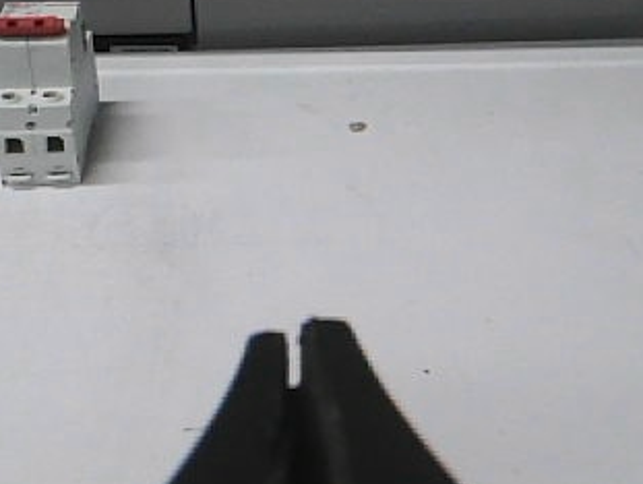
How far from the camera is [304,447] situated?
0.093 m

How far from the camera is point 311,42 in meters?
0.585

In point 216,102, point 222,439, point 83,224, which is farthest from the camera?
point 216,102

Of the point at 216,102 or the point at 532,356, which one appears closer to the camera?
the point at 532,356

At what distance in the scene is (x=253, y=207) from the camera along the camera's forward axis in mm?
448

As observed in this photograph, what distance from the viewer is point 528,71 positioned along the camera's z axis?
0.558 meters

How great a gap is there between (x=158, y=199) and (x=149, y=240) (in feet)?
0.104

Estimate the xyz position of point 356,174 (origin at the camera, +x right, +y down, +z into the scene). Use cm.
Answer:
(1.6, -3.1, 47.1)

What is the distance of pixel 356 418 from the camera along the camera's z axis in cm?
9.3

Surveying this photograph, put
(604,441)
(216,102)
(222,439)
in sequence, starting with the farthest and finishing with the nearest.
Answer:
(216,102) > (604,441) > (222,439)

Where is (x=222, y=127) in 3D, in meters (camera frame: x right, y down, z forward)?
(-0.050, -0.057, 0.504)

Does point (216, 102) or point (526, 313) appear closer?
point (526, 313)

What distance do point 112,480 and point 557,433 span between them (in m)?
0.143

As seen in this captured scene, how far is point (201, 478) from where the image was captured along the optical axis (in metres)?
0.084

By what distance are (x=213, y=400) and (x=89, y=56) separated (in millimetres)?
210

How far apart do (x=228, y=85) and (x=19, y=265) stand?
6.85 inches

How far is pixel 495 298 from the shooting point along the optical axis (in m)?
0.400

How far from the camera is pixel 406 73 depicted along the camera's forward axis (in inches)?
21.81

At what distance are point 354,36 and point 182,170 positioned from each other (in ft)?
0.538

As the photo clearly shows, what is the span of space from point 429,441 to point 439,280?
0.085 meters

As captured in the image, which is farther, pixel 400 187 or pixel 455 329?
pixel 400 187

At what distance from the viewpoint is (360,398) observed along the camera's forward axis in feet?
0.318

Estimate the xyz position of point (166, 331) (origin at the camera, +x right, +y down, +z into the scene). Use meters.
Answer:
(-0.058, 0.033, 0.383)
